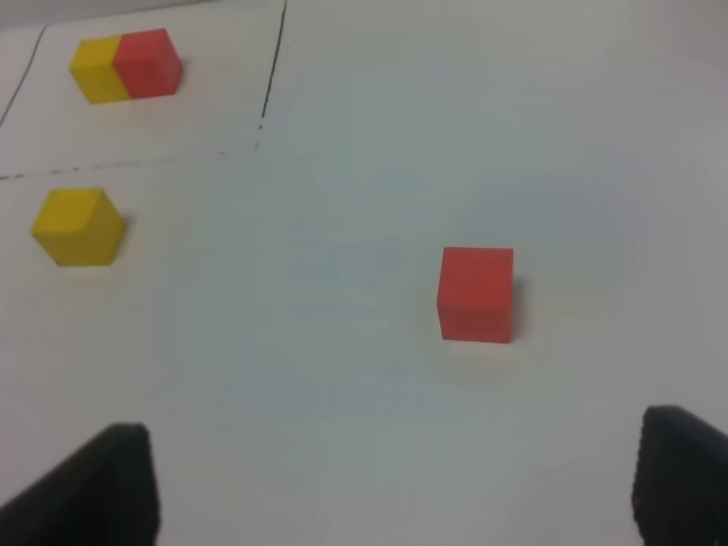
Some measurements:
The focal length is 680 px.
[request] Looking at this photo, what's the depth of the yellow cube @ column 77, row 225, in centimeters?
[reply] 46.7cm
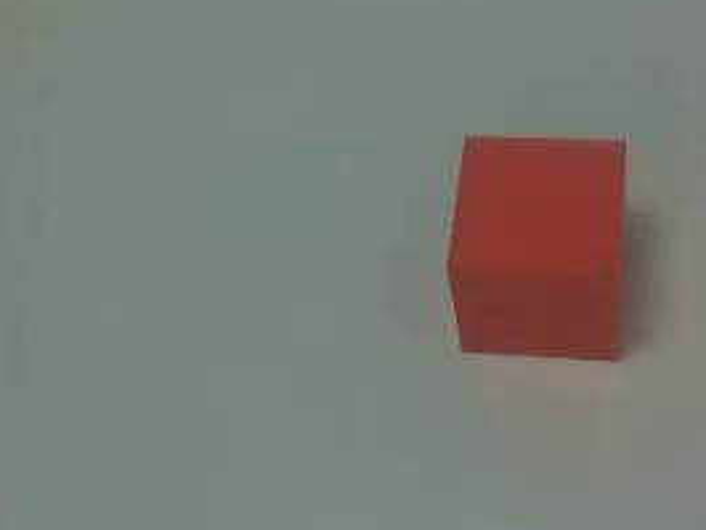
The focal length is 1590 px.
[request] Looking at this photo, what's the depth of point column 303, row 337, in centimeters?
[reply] 41.1cm
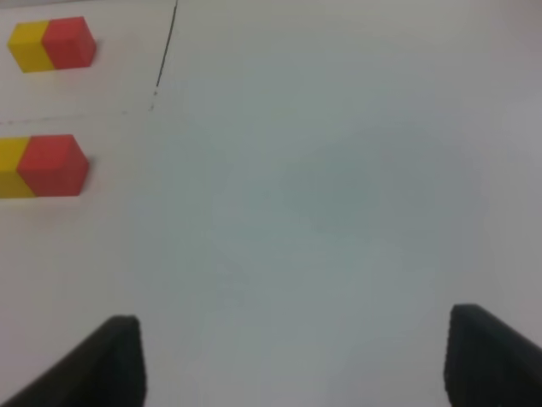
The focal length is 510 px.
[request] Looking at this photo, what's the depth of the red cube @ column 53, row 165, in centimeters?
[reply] 44.6cm
